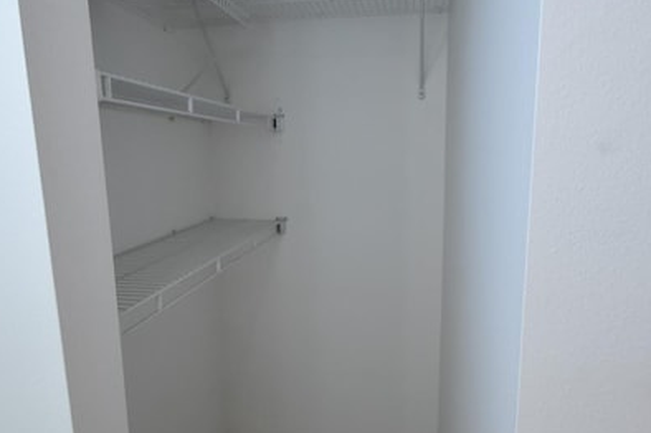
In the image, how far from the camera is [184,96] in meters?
1.09

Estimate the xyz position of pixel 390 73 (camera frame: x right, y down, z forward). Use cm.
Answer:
(27, -57, 160)

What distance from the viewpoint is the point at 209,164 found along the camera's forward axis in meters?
1.78

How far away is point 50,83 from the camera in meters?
0.57

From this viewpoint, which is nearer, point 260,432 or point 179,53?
point 179,53

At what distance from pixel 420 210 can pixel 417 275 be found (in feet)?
0.92

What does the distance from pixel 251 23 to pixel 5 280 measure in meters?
1.40

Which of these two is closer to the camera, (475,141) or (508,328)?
(508,328)

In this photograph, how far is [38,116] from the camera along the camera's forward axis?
55cm

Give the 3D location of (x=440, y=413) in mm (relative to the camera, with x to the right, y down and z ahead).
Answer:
(511, 856, 1729)

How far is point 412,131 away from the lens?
1.62 m

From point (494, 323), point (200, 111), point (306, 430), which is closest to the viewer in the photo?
point (494, 323)

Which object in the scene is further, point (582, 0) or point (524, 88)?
point (524, 88)

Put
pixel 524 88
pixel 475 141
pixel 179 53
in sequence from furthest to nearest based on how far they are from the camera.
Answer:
pixel 179 53 → pixel 475 141 → pixel 524 88

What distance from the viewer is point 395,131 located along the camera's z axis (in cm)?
163

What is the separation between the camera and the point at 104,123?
1190 mm

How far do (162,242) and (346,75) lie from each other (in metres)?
0.94

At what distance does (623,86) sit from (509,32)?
0.24 meters

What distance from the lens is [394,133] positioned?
1.64 m

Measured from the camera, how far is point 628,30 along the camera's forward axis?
0.42 m

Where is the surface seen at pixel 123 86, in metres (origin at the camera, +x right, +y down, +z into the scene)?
(-0.40, -0.26, 0.86)

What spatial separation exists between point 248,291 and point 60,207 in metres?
1.33

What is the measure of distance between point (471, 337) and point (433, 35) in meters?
1.17
